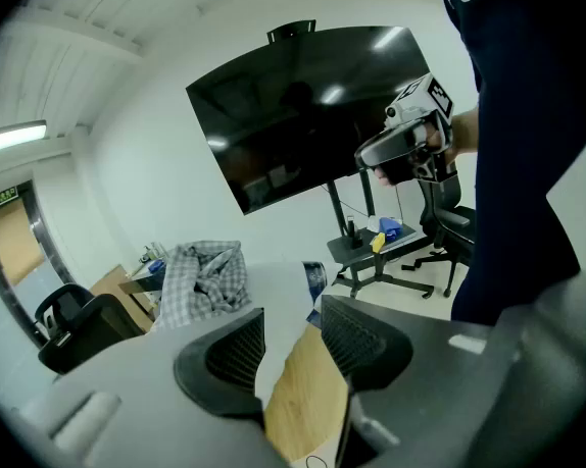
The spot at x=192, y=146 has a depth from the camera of 0.960 metres.
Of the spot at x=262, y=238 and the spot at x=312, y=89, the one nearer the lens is the spot at x=312, y=89.
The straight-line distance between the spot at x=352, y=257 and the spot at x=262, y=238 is 0.780 metres.
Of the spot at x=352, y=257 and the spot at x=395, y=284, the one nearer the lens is the spot at x=352, y=257.
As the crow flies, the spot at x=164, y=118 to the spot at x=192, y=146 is 0.400 metres.
